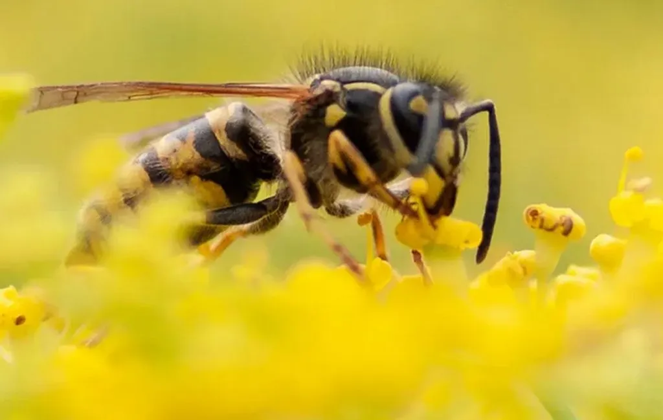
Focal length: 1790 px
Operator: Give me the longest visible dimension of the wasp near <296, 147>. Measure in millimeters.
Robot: 13mm
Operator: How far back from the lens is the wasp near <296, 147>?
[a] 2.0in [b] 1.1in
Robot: [a]
